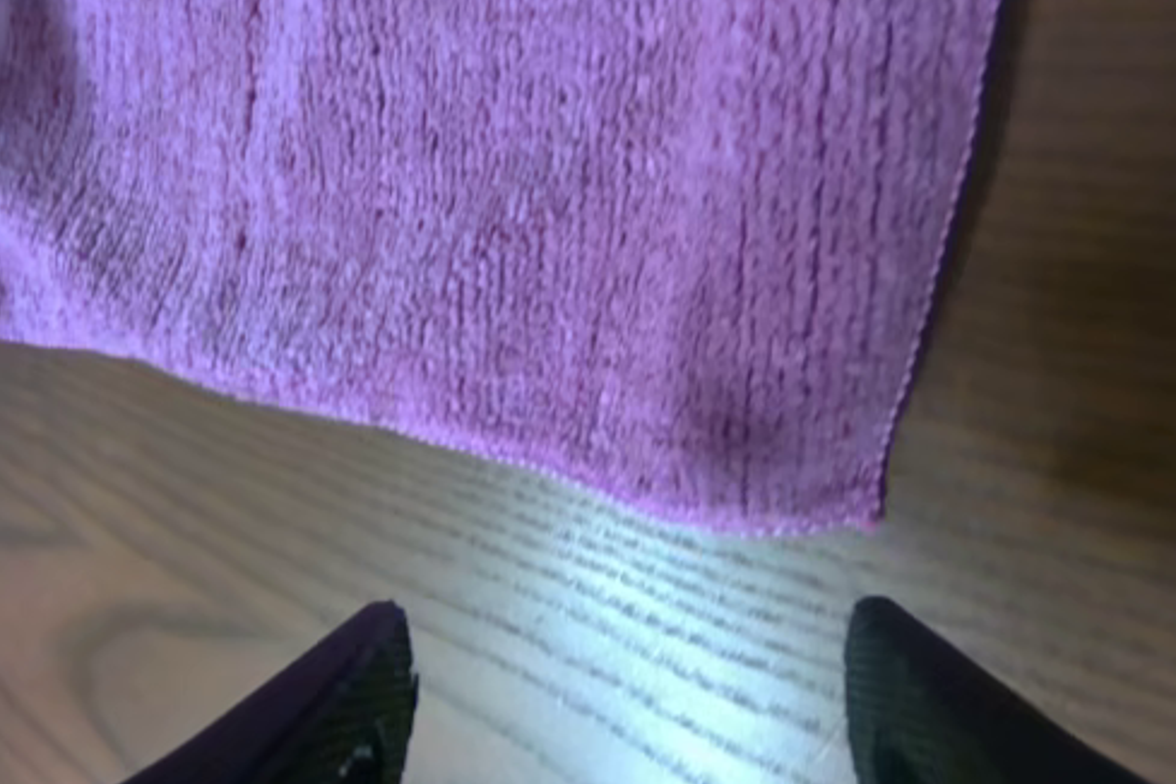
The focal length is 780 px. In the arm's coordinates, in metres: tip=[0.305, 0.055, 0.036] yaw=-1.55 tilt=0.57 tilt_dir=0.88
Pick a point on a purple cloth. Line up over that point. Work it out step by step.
Purple cloth: at (506, 198)
Where the gripper would land: (739, 554)
Offset right in the picture ~ -0.048 m
Offset up in the picture ~ 0.065 m
Picture right, in the arm's axes = (cos(yaw), sin(yaw)) = (cos(-1.55), sin(-1.55)) = (0.021, -1.000)
Picture up, in the arm's axes = (-sin(yaw), cos(yaw)) = (1.000, 0.021)
Move = offset right * picture right + offset up * picture up = -0.048 * (0.021, -1.000) + 0.065 * (1.000, 0.021) = (0.064, 0.049) m
Goal = tip + move = (0.305, 0.055) + (0.064, 0.049) = (0.369, 0.104) m
Length of the move = sqrt(0.064**2 + 0.049**2) = 0.081 m
Already lined up (within 0.02 m)? 0.081 >= 0.02, so no
